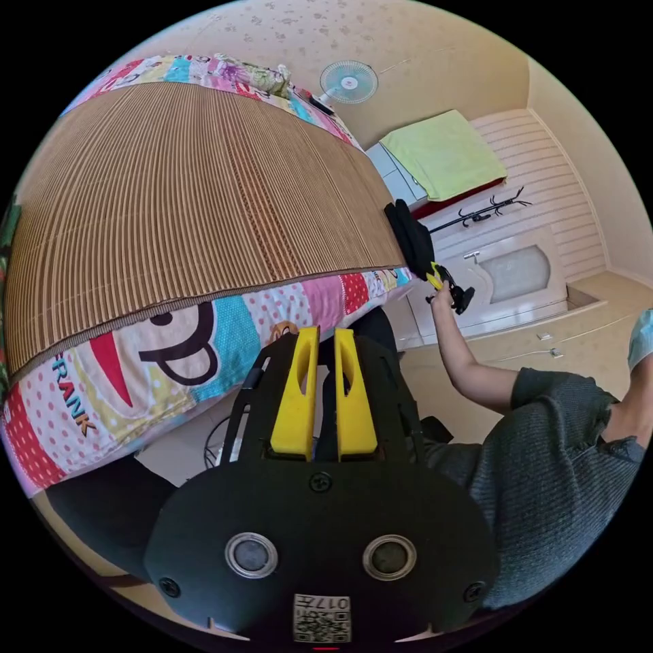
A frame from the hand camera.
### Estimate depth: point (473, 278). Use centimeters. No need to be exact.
The z-distance from the camera to point (473, 278) is 178 cm.

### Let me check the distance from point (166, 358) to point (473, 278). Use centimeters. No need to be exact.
Taking depth into account, point (166, 358) and point (473, 278) are 253 cm apart.

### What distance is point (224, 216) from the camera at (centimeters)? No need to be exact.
Looking through the camera, point (224, 216) is about 27 cm away.

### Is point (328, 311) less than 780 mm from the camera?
Yes.

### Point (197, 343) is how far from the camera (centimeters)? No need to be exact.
In this image, the depth of point (197, 343) is roughly 21 cm.

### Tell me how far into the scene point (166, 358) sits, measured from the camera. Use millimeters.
From the viewpoint of this photo, point (166, 358) is 178 mm away.

